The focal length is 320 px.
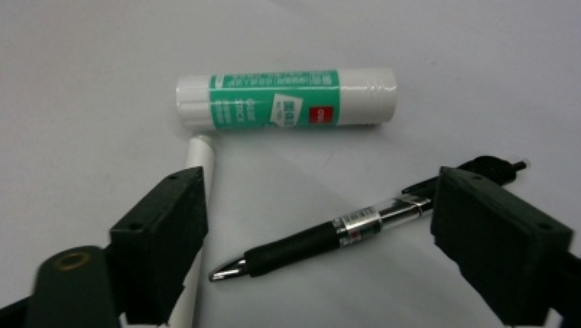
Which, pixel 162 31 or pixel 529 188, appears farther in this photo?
pixel 162 31

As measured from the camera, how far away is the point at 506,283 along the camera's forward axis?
0.223ft

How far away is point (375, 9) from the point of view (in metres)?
0.188

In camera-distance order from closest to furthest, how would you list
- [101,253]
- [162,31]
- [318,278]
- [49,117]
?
[101,253], [318,278], [49,117], [162,31]

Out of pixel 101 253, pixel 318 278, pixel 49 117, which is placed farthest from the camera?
pixel 49 117

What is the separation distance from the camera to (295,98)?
0.136 m

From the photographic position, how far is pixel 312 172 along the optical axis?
149mm

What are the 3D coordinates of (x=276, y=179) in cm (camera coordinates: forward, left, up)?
(14.7, 0.6, -0.7)

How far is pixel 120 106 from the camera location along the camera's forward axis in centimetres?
16.1

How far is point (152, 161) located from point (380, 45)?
0.450 feet

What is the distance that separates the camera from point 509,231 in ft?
0.220

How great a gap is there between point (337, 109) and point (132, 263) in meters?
0.102

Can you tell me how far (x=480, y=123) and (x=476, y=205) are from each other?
0.336ft

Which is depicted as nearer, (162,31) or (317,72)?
(317,72)

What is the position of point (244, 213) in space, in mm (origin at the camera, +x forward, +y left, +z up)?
(141, 20, -22)

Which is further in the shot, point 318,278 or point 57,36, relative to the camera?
point 57,36

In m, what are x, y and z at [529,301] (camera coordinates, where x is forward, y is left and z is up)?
(0.064, -0.049, -0.028)

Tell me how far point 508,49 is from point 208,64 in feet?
0.553

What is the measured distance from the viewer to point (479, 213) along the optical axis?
0.075 metres

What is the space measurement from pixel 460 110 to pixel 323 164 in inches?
3.08

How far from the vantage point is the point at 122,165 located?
0.149 m

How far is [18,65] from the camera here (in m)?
0.171

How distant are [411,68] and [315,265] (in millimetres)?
117
